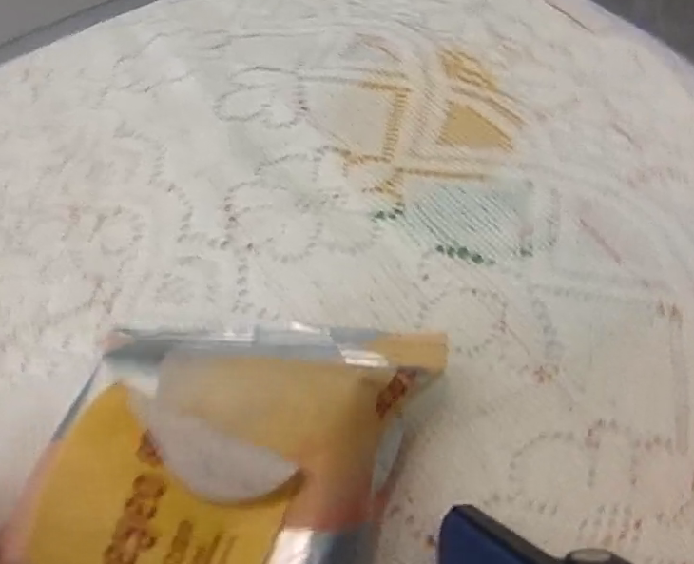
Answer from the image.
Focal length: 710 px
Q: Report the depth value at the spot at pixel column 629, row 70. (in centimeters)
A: 28.3
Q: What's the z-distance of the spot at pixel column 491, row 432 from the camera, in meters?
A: 0.173
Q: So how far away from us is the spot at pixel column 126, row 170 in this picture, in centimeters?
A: 26.2
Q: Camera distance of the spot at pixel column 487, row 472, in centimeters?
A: 16.6
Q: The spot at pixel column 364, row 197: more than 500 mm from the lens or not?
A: no
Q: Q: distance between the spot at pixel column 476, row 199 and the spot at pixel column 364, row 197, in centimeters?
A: 3.7
